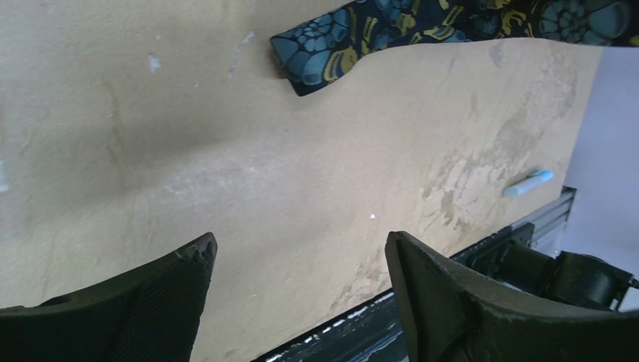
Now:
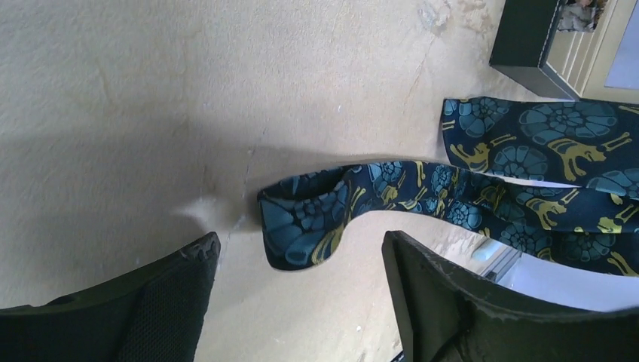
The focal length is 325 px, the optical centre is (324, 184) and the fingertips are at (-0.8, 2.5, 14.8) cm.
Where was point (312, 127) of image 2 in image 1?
out of view
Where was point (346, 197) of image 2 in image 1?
[347, 21]
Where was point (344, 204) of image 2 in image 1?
[346, 26]
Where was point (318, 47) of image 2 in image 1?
out of view
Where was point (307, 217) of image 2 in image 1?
[309, 40]
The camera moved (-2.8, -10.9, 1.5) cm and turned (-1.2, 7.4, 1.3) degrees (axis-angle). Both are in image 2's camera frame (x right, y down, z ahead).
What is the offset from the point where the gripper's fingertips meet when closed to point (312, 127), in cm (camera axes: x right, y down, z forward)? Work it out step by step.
Match in image 1: out of view, so can't triangulate
Estimated depth ≈ 18.1 cm
Right of the camera = (x - centre x) · depth / focal length = (312 - 324) · 18.1 / 325 = -0.7 cm
Down from the camera = (y - centre y) · depth / focal length = (127 - 184) · 18.1 / 325 = -3.2 cm
Offset = (right, down, depth) - fingertips = (-0.7, -3.2, 18.1) - (-0.8, 2.5, 14.8) = (0.1, -5.7, 3.3) cm
If I closed now, would that point be between the fingertips? no
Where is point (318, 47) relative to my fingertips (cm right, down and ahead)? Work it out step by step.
Match in image 1: out of view, so can't triangulate
Estimated depth ≈ 16.7 cm
Right of the camera = (x - centre x) · depth / focal length = (318 - 324) · 16.7 / 325 = -0.3 cm
Down from the camera = (y - centre y) · depth / focal length = (47 - 184) · 16.7 / 325 = -7.0 cm
Offset = (right, down, depth) - fingertips = (-0.3, -7.0, 16.7) - (-0.8, 2.5, 14.8) = (0.5, -9.5, 1.9) cm
If I closed now, would that point be between the fingertips? no
